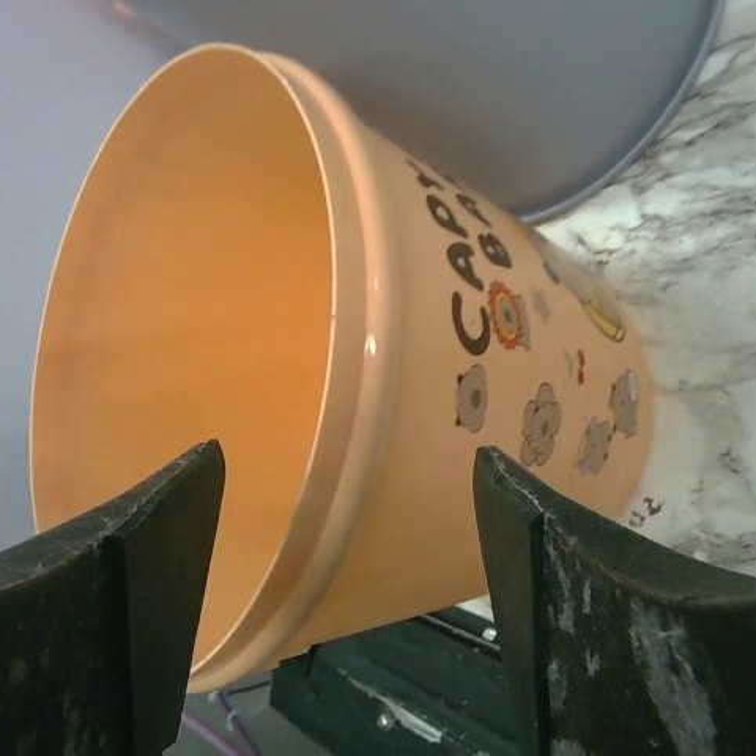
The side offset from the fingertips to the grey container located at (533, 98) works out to 91 mm to the right.
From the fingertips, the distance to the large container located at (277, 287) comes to 229 mm.
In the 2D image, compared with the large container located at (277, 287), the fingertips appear lower.
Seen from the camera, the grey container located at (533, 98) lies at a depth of 312 mm.
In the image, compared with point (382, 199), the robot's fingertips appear lower.
